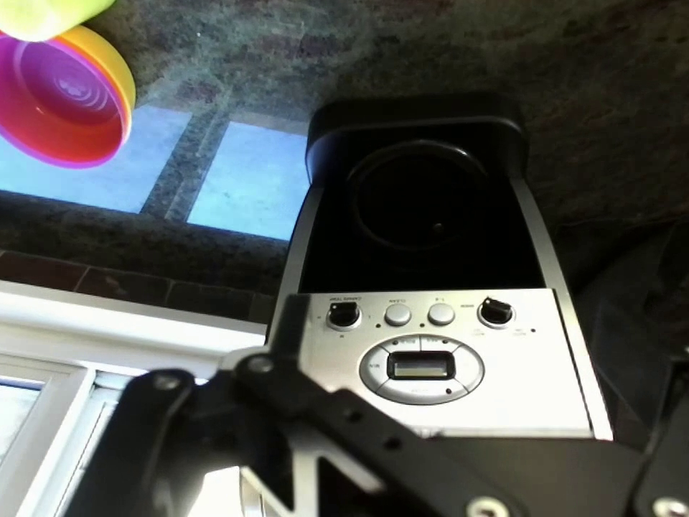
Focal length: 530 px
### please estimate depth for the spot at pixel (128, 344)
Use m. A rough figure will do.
0.62m

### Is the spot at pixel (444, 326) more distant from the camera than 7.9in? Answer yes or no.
Yes

